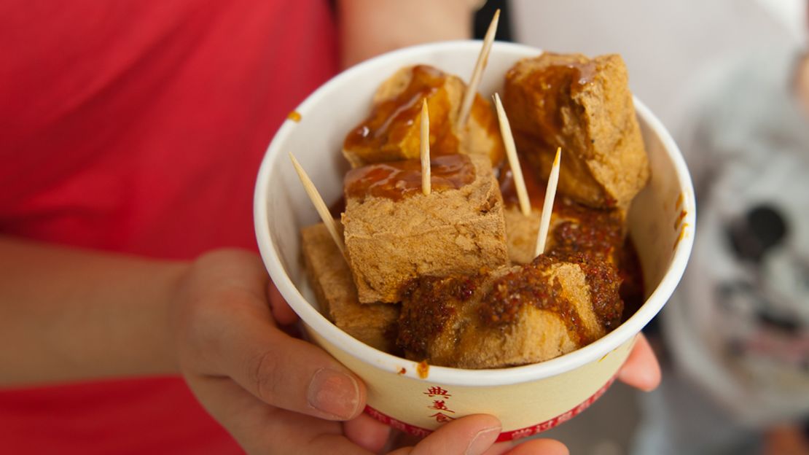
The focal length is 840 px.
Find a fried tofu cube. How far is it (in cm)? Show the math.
Position in the image: (509, 313)
Edges: (399, 331), (619, 297)
Size in pixels = sqrt((619 - 399)^2 + (331 - 297)^2) = 223 px
Real size: about 6.0 cm
Distance from the camera = focal length * real size / size in pixels = 840 * 6.0 / 223 = 22.6 cm
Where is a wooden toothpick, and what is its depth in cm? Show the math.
Position in the image: (513, 158)
Edges: (495, 93), (528, 214)
Size in pixels = sqrt((528 - 495)^2 + (214 - 93)^2) = 125 px
Real size: about 3.8 cm
Distance from the camera = focal length * real size / size in pixels = 840 * 3.8 / 125 = 25.5 cm
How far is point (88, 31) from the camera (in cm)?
30.1
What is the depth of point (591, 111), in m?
0.247
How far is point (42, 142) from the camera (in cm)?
31.2
